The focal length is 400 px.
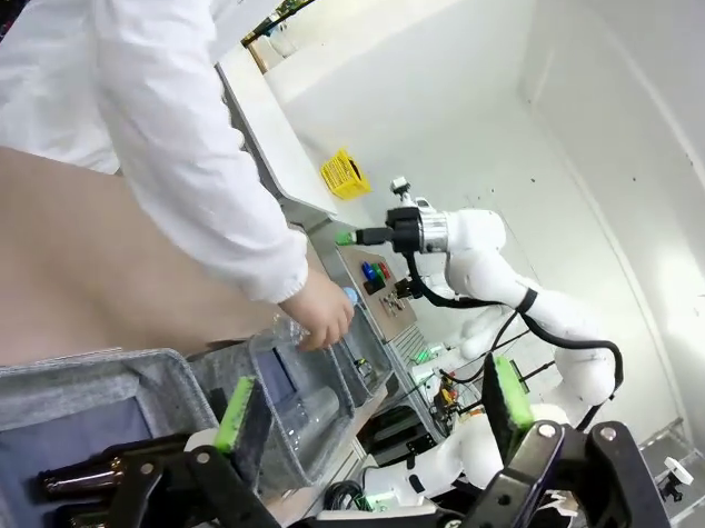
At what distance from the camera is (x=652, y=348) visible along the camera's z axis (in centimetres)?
315.4

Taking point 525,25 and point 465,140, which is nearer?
point 525,25

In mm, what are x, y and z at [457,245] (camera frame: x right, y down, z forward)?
(205, -37, 767)

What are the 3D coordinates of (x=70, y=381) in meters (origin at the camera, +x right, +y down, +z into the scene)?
(-0.289, 0.120, 0.329)

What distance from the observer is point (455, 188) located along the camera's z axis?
146.68 inches

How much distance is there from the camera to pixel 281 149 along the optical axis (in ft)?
5.397

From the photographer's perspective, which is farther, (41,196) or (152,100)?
(41,196)

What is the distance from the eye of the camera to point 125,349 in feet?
1.427

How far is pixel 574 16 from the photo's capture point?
6.322ft

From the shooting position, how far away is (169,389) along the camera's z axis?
0.428 metres

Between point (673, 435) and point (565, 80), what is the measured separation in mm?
3714

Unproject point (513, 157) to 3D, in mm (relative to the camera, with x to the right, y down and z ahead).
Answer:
(1539, -1027, 3572)

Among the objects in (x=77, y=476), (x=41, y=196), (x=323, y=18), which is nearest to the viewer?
(x=77, y=476)

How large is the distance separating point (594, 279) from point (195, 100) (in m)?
3.907

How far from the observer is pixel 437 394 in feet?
7.302

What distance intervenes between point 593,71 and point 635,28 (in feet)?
2.246

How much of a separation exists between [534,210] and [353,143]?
72.28 inches

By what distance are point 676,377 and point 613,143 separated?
245.5 centimetres

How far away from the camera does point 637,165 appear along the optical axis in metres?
2.279

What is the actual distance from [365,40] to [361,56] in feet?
0.305

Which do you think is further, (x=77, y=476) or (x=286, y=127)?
(x=286, y=127)

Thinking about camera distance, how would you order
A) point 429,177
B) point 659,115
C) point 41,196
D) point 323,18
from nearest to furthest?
point 41,196 → point 659,115 → point 323,18 → point 429,177

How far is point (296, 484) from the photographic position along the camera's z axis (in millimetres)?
462
